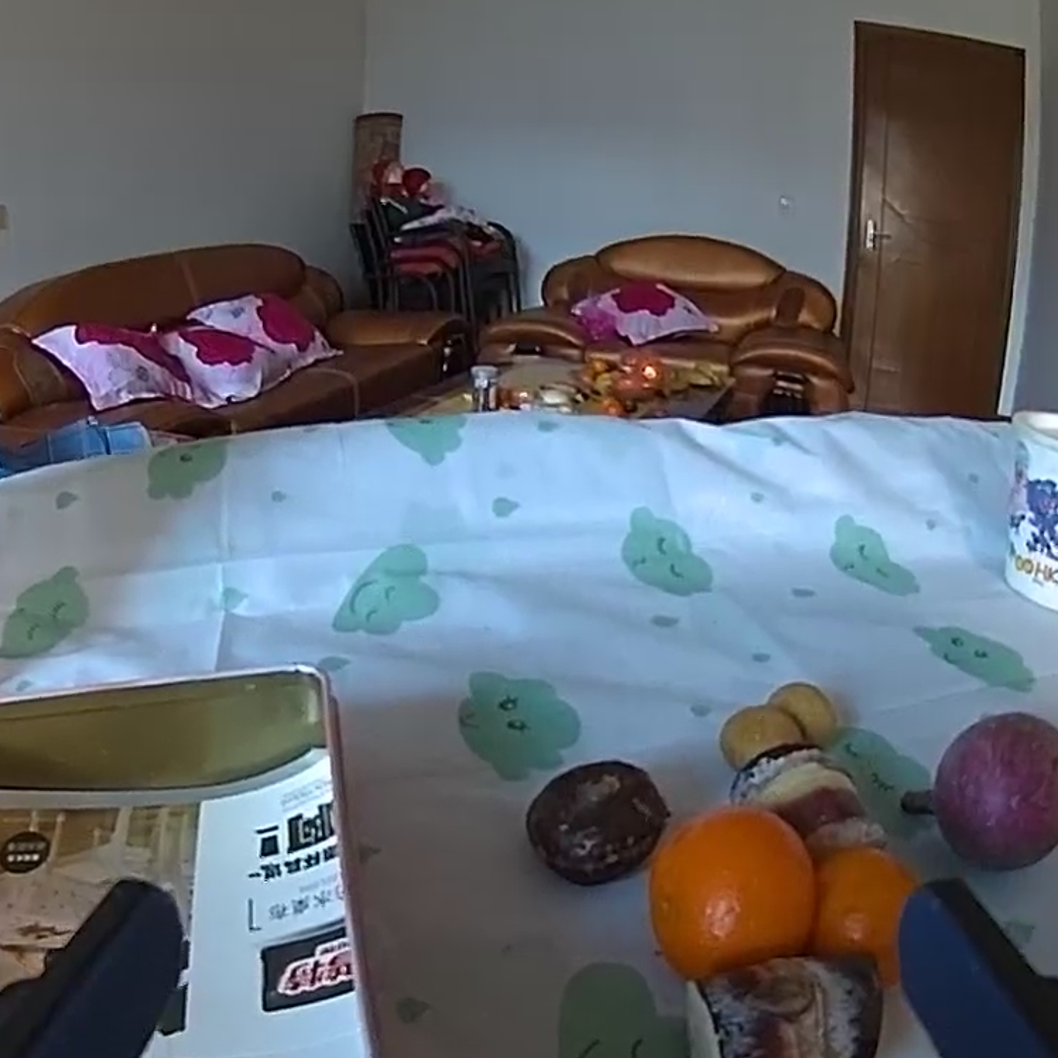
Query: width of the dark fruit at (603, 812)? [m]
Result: 0.039 metres.
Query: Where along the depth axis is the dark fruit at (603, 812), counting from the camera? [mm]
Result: 243 millimetres.
